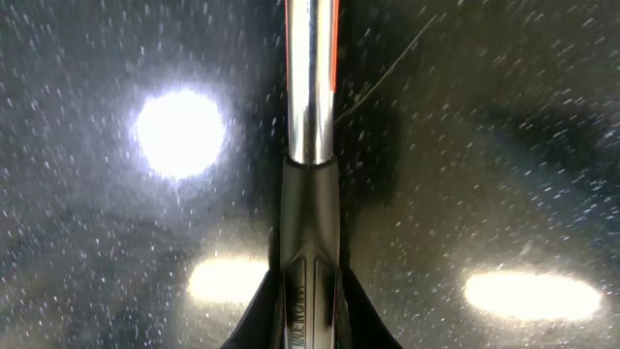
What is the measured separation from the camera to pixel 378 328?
66mm

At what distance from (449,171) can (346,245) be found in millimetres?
34

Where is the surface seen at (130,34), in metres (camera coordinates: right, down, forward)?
(-0.038, -0.031, 0.067)

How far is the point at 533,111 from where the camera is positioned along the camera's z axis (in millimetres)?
74

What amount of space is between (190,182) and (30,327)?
0.268 feet

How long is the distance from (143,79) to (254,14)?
0.096 ft

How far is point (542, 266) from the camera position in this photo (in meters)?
0.093

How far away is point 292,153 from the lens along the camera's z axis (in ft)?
0.249

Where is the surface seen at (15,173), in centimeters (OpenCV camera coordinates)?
(-7.5, -0.1, 8.1)

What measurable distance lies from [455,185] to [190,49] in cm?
7.2

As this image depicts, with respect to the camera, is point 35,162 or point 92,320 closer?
point 35,162

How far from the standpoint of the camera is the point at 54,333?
10.6 cm

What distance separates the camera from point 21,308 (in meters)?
0.101

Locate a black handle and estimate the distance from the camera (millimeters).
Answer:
(310,208), 78 millimeters

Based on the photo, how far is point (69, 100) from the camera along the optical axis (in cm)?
7.3

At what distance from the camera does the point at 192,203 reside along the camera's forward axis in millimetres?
85

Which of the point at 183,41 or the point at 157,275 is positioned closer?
the point at 183,41
